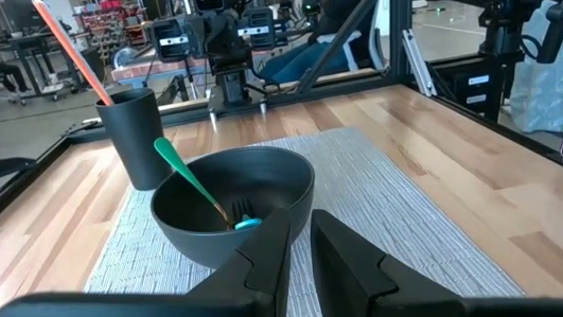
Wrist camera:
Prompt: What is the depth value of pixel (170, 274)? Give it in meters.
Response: About 0.338 m

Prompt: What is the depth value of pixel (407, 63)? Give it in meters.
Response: About 0.758 m

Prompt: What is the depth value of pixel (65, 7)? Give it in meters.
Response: About 4.406 m

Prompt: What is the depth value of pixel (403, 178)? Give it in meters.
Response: About 0.431 m

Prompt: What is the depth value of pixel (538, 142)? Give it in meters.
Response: About 0.442 m

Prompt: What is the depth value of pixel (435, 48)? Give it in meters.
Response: About 3.399 m

